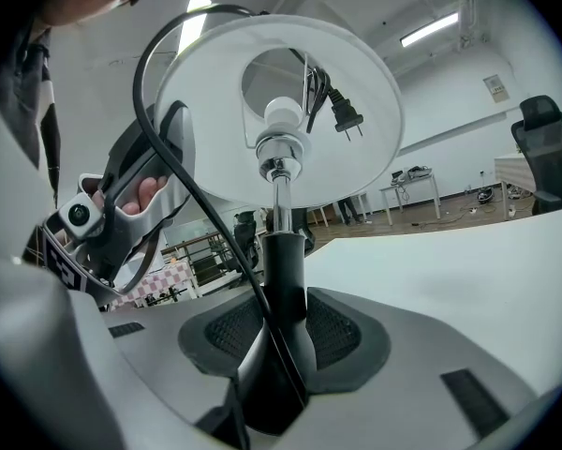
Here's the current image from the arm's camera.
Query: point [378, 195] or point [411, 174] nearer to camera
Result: Of point [378, 195] and point [411, 174], nearest the camera position is point [411, 174].
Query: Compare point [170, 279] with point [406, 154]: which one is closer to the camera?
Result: Of point [170, 279] and point [406, 154], the camera is closer to point [170, 279].
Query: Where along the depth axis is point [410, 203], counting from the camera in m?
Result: In this image, the depth of point [410, 203] is roughly 2.54 metres.
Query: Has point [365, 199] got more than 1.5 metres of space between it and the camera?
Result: Yes
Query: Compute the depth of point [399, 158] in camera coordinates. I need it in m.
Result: The scene depth at point [399, 158] is 2.52 metres.
